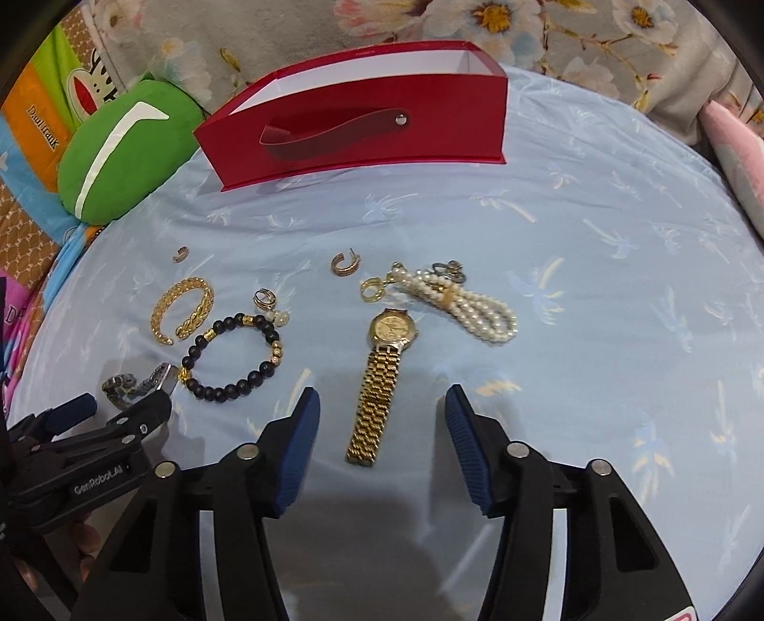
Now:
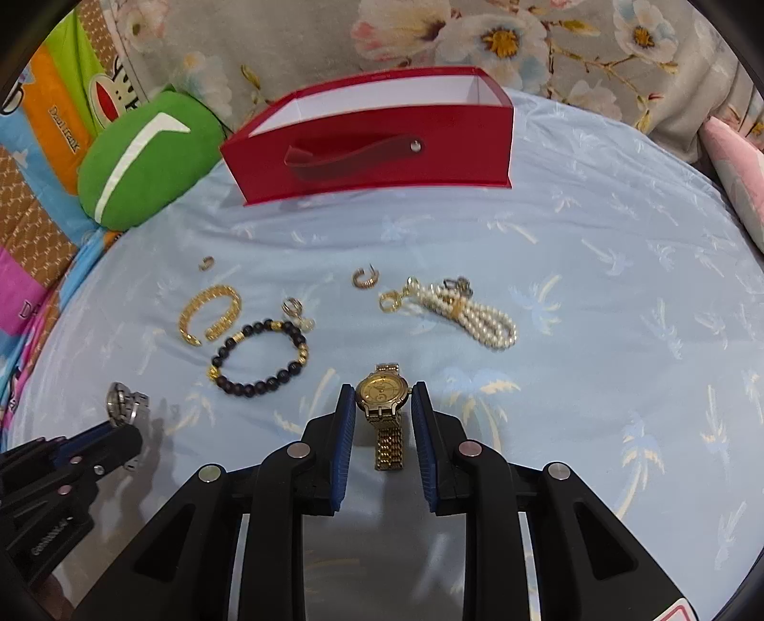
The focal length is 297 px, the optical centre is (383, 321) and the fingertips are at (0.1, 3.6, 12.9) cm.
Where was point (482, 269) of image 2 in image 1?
[475, 251]
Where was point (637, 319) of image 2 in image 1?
[645, 308]
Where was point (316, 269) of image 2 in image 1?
[292, 256]
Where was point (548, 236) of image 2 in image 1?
[547, 215]
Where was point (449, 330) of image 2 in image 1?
[439, 322]
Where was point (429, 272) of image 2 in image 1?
[416, 255]
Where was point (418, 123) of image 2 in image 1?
[404, 96]
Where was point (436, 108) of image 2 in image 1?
[424, 78]
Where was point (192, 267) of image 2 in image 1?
[166, 259]
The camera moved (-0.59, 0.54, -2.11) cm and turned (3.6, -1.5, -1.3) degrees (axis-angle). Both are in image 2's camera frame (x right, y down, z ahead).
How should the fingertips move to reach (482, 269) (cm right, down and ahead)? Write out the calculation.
Match in image 1: (475, 251)
Lens distortion: small
Corrected for the turn = (475, 251) rotated by (-3.6, 1.5, 1.3) degrees = (484, 272)
Disparity in y = 272 - 269 = 3 px, too small to triangulate
Depth: about 20.0 cm
Right of the camera: about 7.0 cm
Down from the camera: about -3.7 cm
Offset = (right, down, depth) - fingertips = (7.0, -3.7, 20.0) - (0.1, 3.6, 12.9) = (6.9, -7.3, 7.1) cm
Between the fingers? no
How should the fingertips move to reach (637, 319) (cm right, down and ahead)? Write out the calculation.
Match in image 1: (645, 308)
Lens distortion: too large to triangulate
Depth: about 15.2 cm
Right of the camera: about 17.9 cm
Down from the camera: about -0.1 cm
Offset = (right, down, depth) - fingertips = (17.9, -0.1, 15.2) - (0.1, 3.6, 12.9) = (17.8, -3.7, 2.3) cm
Between the fingers? no
